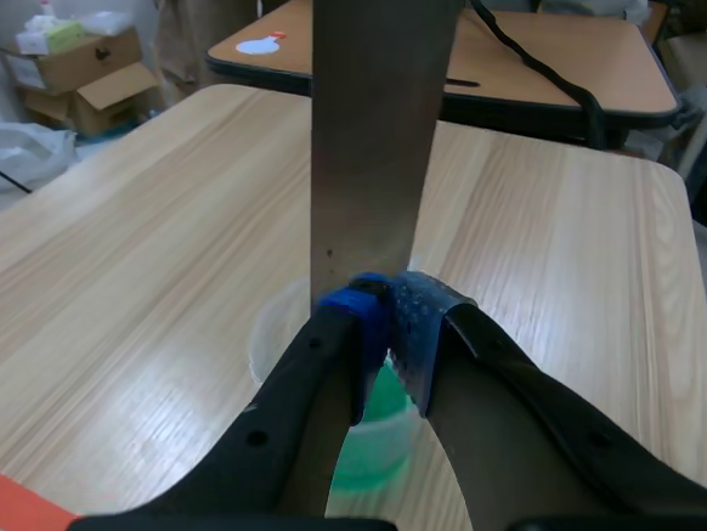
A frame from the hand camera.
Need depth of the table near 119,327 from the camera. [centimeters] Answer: 33.8 cm
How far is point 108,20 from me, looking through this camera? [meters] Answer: 2.030 m
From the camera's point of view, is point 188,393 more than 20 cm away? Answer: yes
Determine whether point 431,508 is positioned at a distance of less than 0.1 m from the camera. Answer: no
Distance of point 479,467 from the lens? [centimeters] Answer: 7.8 cm
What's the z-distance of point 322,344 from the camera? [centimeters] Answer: 8.1 cm
